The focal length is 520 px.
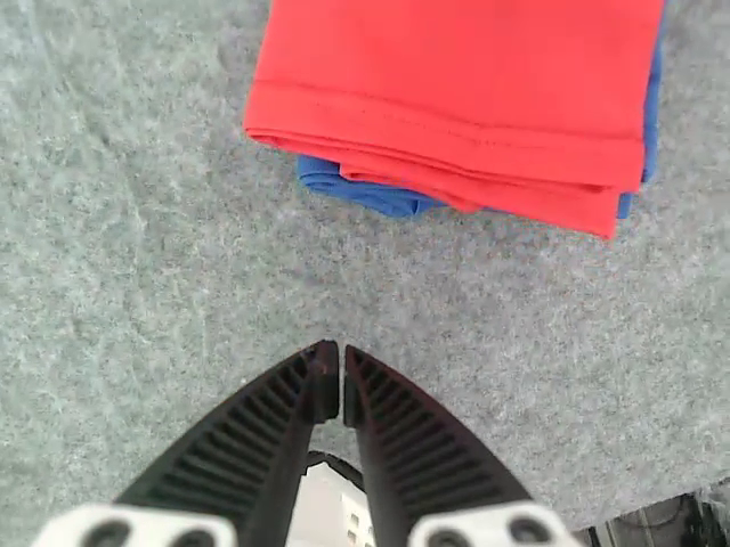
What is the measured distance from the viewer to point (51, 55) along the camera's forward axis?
222 millimetres

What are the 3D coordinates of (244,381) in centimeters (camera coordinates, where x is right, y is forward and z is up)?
(-5.6, 24.9, -5.4)

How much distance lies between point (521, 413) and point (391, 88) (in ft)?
0.556

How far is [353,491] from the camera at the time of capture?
0.827 feet

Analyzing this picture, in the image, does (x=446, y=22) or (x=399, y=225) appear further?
(x=399, y=225)

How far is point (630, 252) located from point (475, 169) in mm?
116

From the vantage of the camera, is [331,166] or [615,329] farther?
[615,329]

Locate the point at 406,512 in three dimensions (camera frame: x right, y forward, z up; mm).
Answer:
(7, 80, -37)

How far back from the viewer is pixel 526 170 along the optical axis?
6.75 inches

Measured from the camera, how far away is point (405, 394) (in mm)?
113

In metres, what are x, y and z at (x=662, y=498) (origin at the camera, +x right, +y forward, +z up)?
(0.156, 0.268, -0.118)

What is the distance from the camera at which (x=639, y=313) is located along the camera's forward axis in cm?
25.0

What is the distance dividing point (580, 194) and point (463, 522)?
0.431ft

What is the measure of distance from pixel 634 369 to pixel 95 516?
0.251m

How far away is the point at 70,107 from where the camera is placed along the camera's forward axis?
0.739 feet

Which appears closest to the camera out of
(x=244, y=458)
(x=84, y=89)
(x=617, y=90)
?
(x=244, y=458)

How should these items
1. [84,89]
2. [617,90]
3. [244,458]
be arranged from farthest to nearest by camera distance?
[84,89] > [617,90] > [244,458]

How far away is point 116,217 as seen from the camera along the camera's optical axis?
0.234m

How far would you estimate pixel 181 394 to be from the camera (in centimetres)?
24.9

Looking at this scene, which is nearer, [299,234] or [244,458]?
[244,458]

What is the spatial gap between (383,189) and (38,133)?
0.153m

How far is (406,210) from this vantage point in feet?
0.734

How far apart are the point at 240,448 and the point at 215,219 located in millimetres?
159
